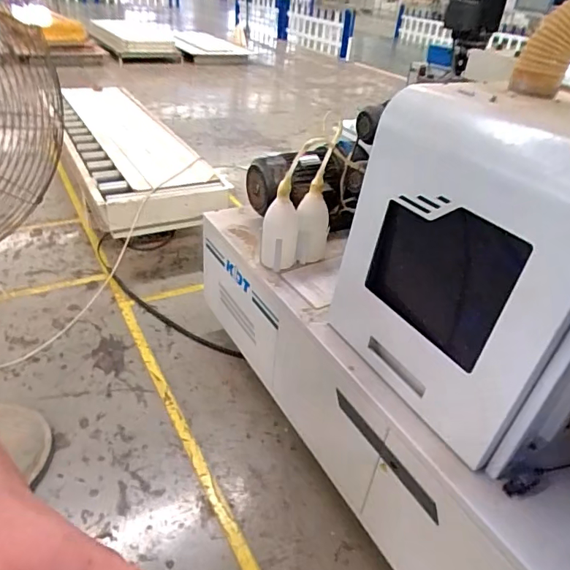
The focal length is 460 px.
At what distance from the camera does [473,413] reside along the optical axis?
97.2cm

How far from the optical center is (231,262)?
1.662m

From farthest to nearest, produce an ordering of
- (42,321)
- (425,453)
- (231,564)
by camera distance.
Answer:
(42,321) → (231,564) → (425,453)

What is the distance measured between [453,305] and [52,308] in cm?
177.6

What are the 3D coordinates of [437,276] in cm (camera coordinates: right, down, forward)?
(33.9, -1.9, 103.1)

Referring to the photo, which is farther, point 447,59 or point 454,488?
point 447,59

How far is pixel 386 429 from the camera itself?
1.089 meters

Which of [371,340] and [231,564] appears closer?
[371,340]

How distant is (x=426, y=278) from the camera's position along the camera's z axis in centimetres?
106.1

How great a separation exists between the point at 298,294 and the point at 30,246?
174.7 centimetres

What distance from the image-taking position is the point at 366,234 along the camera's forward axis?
1.200 m

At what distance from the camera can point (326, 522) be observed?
1418 mm

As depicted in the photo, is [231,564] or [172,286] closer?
[231,564]

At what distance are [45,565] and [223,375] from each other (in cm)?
172.1

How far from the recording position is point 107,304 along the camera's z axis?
2147 mm

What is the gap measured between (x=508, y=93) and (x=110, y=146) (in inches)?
85.60

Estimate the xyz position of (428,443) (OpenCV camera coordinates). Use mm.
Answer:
(319, 352, 1031)

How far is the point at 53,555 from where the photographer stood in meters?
0.167

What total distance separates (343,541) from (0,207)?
4.250 feet

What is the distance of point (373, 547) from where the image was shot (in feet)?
4.468

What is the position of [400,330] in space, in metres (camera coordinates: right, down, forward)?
(0.286, 0.113, 1.152)

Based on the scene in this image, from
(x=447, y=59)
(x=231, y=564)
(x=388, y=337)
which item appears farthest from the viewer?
(x=447, y=59)

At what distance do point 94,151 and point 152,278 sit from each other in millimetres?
816
